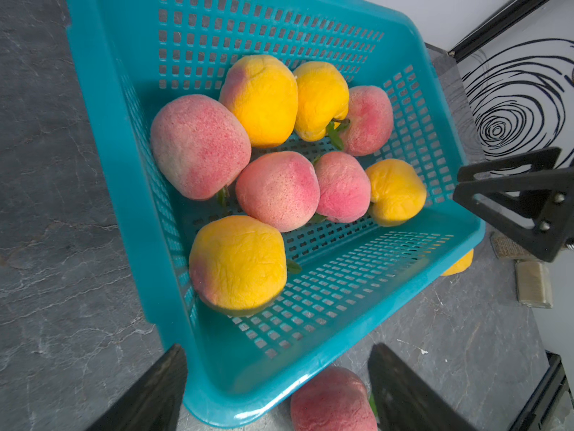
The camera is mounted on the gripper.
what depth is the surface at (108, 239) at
18.8 centimetres
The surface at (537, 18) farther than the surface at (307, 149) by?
24.3 centimetres
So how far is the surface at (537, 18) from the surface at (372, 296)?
75.3 centimetres
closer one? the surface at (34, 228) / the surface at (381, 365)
the surface at (381, 365)
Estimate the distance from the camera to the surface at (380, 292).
19.4 centimetres
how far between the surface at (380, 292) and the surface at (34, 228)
26.3 centimetres
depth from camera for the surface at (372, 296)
19.2 centimetres
